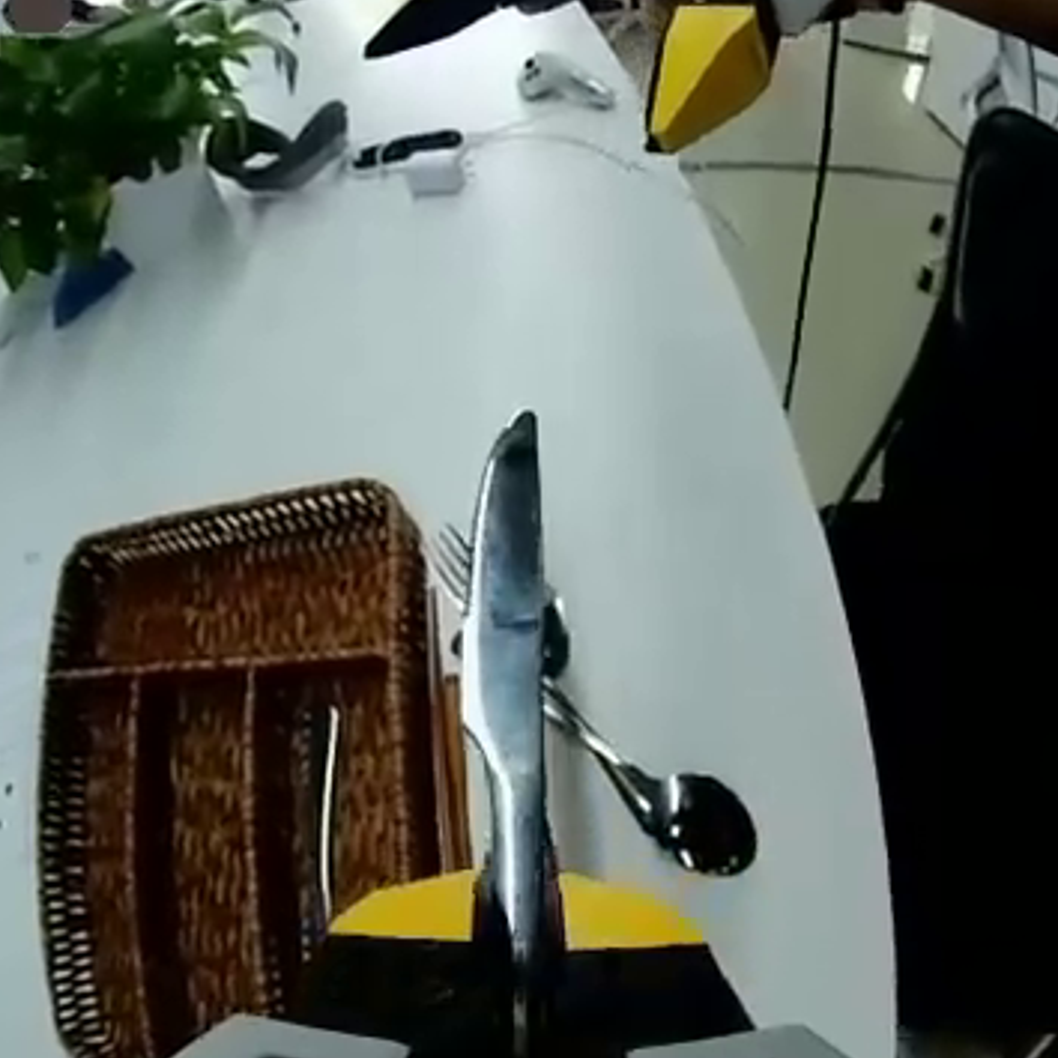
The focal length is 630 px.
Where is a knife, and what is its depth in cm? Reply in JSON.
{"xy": [518, 886], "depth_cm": 9.9}
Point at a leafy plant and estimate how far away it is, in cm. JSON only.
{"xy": [106, 106], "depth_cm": 34.1}
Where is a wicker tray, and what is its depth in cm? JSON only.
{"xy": [219, 623], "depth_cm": 36.5}
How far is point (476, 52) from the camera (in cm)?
68.0
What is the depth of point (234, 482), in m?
0.416
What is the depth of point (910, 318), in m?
1.290
